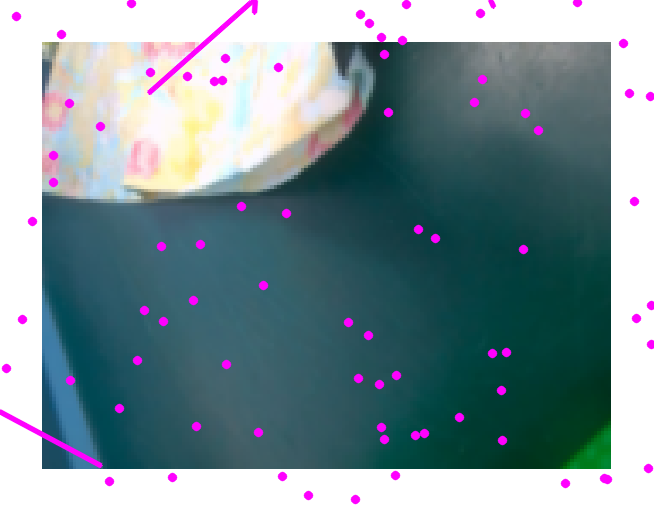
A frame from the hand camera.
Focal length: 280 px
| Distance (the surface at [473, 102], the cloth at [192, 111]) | 197 millimetres |
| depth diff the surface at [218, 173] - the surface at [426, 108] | 62 millimetres |
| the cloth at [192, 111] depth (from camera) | 215 millimetres |
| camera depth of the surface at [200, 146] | 208 millimetres |
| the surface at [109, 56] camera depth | 304 millimetres |
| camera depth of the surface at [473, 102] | 120 millimetres |
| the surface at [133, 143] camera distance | 262 millimetres |
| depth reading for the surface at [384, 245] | 143 millimetres |
